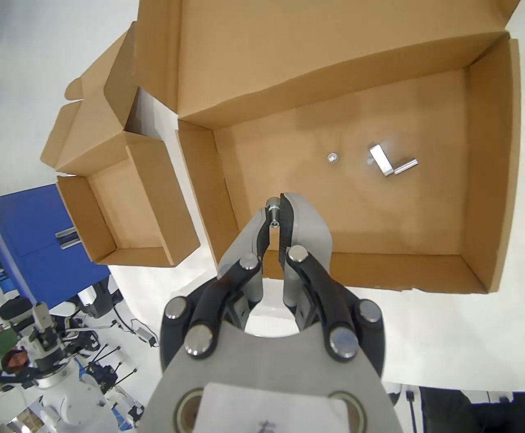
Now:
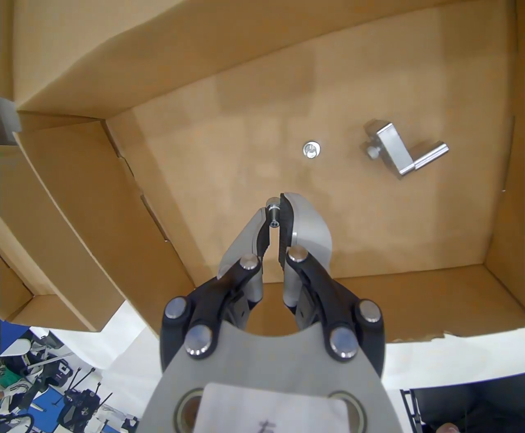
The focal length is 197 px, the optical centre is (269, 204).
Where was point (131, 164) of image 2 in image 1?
[222, 158]
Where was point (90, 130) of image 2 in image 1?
[207, 135]
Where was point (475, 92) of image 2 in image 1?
[439, 128]
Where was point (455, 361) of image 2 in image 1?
[449, 358]
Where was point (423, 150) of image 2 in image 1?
[403, 162]
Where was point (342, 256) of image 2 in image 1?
[347, 235]
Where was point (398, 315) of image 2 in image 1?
[382, 274]
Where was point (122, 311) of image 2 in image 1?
[181, 266]
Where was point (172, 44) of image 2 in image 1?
[266, 99]
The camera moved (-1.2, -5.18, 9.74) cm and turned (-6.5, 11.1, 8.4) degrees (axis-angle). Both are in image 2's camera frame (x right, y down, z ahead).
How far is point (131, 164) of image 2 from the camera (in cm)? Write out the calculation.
Match in image 1: (222, 158)
Lens distortion: too large to triangulate
Estimated depth: about 17.5 cm
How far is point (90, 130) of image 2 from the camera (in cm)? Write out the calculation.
Match in image 1: (207, 135)
Lens distortion: too large to triangulate
Estimated depth: about 14.6 cm
